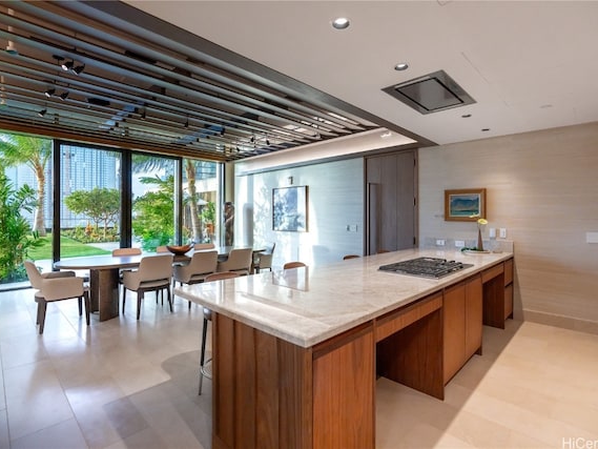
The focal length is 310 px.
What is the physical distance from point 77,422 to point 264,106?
350 centimetres

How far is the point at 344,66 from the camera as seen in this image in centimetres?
233

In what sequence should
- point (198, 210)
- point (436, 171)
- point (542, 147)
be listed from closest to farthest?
point (542, 147), point (436, 171), point (198, 210)

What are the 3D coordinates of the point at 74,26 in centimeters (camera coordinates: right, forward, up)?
(-166, 238, 147)

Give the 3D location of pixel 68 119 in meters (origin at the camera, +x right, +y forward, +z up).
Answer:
(-3.41, 4.76, 1.56)

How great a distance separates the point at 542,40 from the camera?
6.25 ft

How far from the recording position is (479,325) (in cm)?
292

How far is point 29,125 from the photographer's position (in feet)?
17.0

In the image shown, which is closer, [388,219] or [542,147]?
[542,147]

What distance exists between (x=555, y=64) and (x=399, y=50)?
1199 millimetres

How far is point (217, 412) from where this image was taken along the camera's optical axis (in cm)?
182

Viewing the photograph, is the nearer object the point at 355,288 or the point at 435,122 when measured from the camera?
the point at 355,288

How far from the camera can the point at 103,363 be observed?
2.96 metres

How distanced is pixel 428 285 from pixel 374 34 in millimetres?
1648

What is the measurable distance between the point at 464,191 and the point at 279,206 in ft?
12.9

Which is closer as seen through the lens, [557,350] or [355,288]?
[355,288]

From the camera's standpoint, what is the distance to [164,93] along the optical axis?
3.74 meters

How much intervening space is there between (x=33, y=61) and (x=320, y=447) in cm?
378

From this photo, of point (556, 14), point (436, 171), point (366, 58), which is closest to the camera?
point (556, 14)

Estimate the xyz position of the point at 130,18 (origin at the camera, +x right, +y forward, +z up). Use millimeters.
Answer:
(-917, 1743, 1129)

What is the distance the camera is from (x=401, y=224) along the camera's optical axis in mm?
5051

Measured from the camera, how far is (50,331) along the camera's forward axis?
12.3ft

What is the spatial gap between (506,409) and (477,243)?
2.48m
